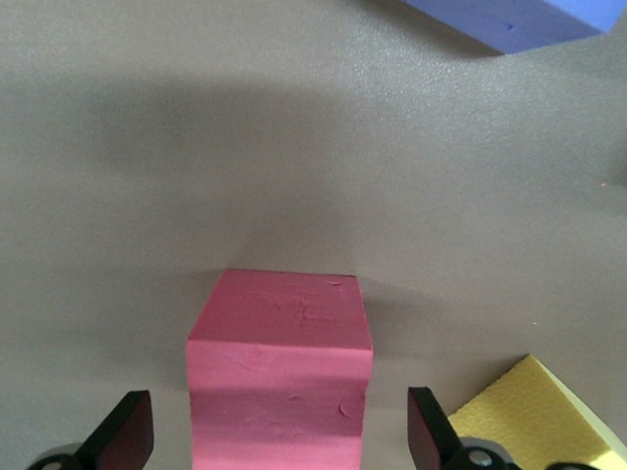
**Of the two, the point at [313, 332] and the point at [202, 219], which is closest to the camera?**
point at [313, 332]

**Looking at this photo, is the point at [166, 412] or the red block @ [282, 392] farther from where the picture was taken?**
point at [166, 412]

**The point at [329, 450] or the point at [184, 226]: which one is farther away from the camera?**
point at [184, 226]

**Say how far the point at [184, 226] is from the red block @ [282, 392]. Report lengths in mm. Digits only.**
84

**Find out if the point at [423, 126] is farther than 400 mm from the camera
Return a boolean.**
false

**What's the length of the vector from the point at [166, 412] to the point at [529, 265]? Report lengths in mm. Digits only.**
187

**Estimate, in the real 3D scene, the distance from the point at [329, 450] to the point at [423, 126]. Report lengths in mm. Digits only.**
126

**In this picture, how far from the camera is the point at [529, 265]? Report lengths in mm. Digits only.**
189

